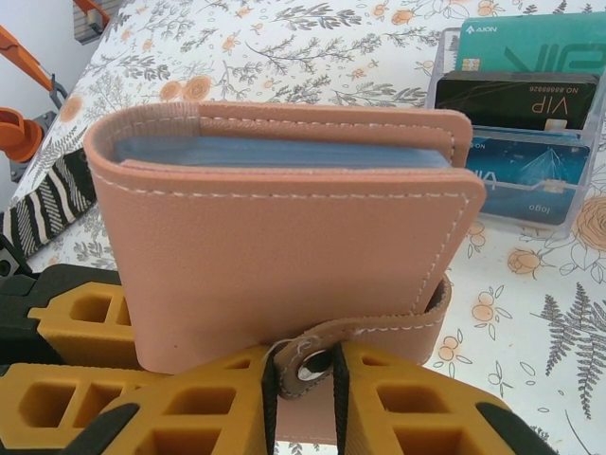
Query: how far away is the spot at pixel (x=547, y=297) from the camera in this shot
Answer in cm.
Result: The camera sees the spot at pixel (x=547, y=297) at a depth of 24.1 cm.
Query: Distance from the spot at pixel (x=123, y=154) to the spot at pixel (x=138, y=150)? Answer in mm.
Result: Measured point to point, the spot at pixel (x=138, y=150) and the spot at pixel (x=123, y=154) are 3 mm apart.
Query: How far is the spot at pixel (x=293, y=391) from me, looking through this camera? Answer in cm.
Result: From the lens, the spot at pixel (x=293, y=391) is about 9.5 cm away.
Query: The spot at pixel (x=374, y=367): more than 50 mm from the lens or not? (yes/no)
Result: Yes.
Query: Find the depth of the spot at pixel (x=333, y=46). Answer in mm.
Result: The camera is separated from the spot at pixel (x=333, y=46) by 377 mm.
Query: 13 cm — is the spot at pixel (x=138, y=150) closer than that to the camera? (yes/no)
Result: Yes.
